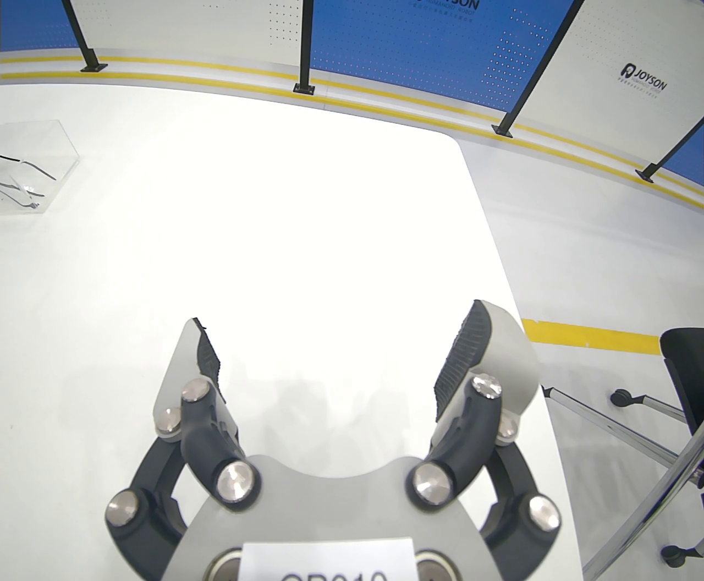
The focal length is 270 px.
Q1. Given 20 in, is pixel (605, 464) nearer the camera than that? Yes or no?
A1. no

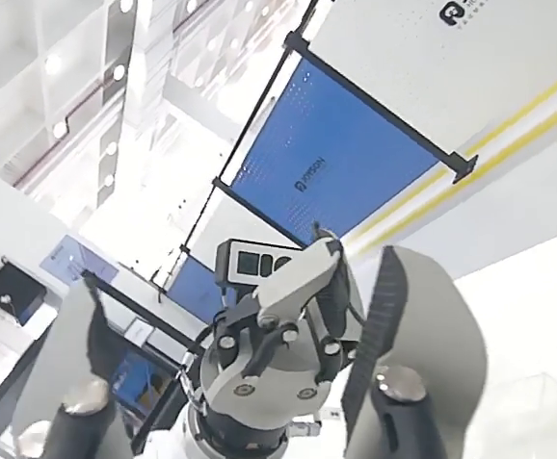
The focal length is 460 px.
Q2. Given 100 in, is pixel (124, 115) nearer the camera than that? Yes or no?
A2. no

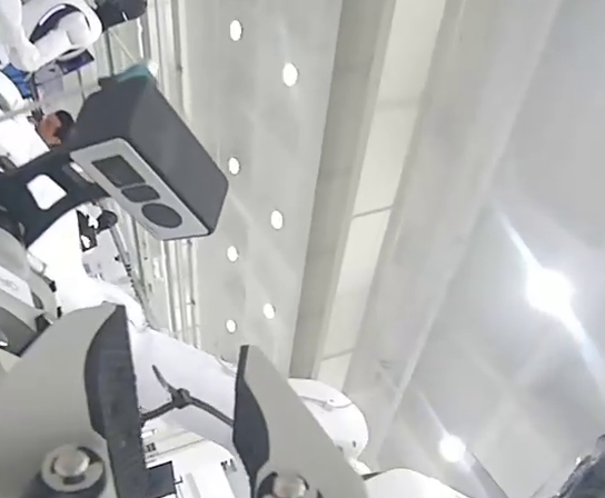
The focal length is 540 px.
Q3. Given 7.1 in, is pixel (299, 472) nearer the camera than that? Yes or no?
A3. yes

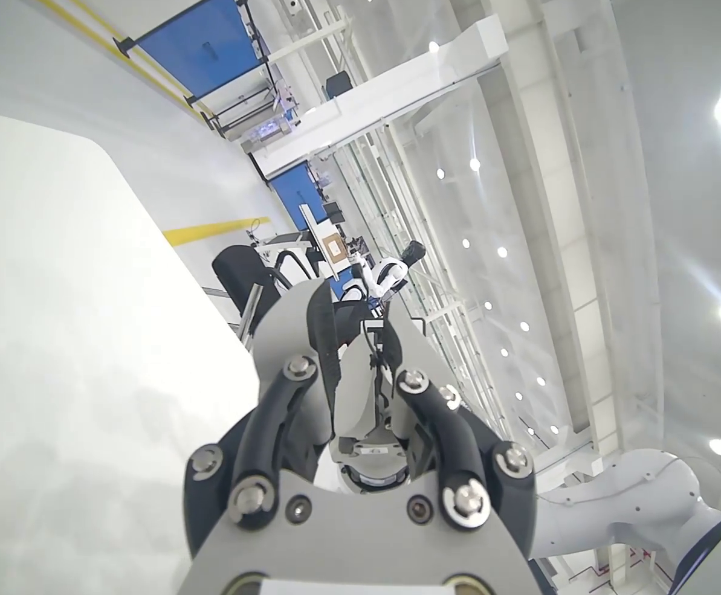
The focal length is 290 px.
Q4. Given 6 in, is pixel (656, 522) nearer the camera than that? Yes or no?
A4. no

